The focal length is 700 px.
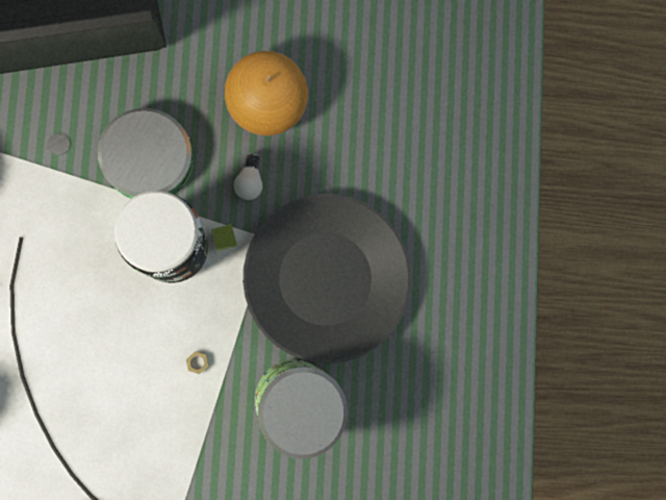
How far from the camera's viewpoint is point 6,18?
662 millimetres

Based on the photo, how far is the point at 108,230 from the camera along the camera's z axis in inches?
26.31

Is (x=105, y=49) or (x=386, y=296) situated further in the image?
(x=386, y=296)

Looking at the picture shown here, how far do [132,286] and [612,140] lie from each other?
43.19 inches

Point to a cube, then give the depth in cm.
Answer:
(224, 238), 66.2 cm

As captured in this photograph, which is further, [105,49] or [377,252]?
[377,252]

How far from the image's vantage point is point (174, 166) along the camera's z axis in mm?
648

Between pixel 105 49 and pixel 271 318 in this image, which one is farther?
pixel 271 318

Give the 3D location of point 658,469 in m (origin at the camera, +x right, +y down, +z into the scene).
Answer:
(0.635, 0.428, 1.362)

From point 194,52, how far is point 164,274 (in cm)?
26.1

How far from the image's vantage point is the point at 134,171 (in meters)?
0.642

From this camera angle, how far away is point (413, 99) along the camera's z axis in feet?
2.373

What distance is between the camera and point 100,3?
2.215 feet

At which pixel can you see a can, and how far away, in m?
(300, 409), 0.569 m

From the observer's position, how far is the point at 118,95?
2.241 ft

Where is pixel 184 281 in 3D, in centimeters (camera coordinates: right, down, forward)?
(-14.3, 3.1, 67.3)

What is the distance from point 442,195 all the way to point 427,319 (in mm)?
128

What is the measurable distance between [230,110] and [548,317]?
91.5 centimetres

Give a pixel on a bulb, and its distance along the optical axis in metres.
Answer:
[249, 179], 0.665 metres

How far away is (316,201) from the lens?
678 mm
